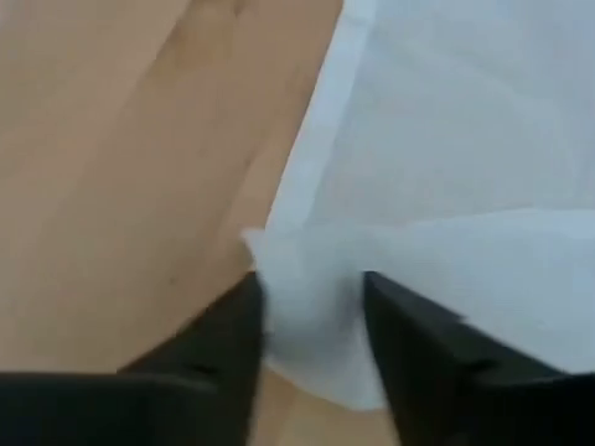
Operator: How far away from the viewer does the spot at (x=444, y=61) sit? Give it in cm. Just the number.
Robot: 17
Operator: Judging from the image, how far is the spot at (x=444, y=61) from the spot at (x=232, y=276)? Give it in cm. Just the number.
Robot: 12
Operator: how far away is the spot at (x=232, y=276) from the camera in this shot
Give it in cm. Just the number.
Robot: 13
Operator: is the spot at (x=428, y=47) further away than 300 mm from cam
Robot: nope
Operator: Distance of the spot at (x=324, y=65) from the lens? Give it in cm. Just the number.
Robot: 16
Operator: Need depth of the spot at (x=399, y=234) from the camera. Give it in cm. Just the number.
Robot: 14
